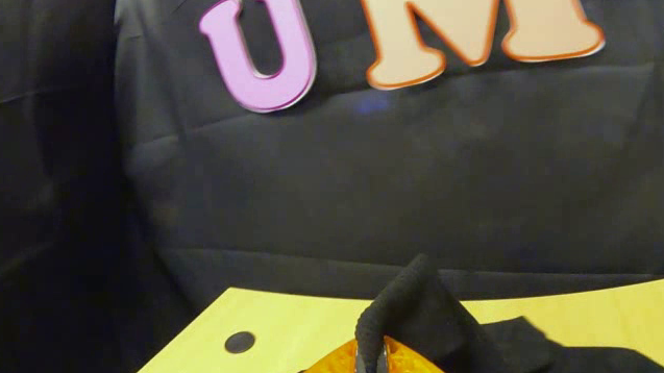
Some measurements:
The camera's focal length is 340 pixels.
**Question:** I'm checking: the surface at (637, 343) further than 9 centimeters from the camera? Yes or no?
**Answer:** Yes

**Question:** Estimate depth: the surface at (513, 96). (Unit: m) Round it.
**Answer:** I'd estimate 0.41 meters.

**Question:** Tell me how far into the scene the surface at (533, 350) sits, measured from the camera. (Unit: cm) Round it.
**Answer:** The camera is 27 centimeters from the surface at (533, 350).

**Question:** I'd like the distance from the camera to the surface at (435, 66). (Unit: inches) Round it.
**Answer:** Roughly 18 inches.

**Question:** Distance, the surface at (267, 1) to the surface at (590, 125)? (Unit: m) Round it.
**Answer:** I get 0.58 meters.

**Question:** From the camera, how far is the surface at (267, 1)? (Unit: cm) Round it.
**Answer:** It's roughly 54 centimeters from the lens.

